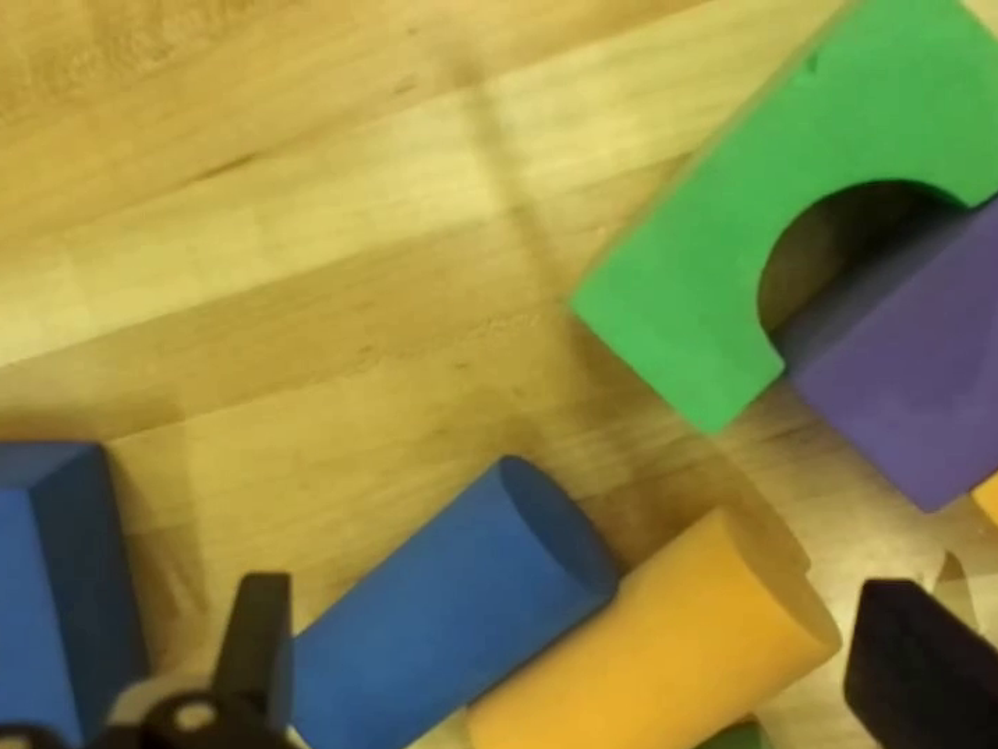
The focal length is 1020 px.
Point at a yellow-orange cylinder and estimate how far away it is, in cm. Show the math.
Location: (637, 677)
Edges: (605, 609), (699, 744)
Size in pixels = sqrt((699 - 605)^2 + (744 - 609)^2) = 165 px
Real size: about 3.4 cm
Distance from the camera = focal length * real size / size in pixels = 1020 * 3.4 / 165 = 21.0 cm
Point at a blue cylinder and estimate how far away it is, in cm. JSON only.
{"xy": [441, 614], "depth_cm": 21.9}
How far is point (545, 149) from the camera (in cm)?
21.8
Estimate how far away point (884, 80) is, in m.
0.164
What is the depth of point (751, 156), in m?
0.173
